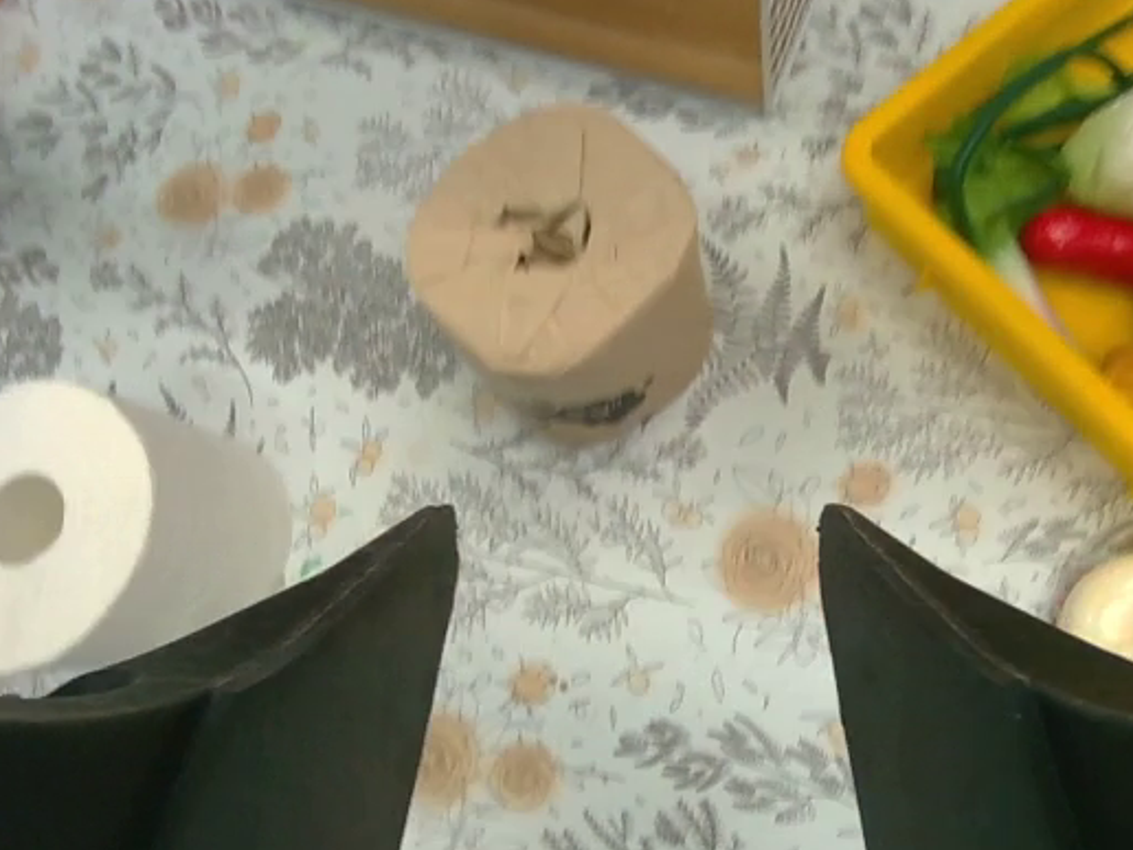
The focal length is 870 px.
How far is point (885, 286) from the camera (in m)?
0.40
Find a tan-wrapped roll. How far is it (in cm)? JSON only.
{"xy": [552, 253], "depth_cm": 31.4}
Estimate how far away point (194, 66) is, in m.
0.49
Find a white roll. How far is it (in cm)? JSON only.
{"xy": [108, 528], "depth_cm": 31.8}
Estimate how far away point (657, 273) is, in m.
0.30
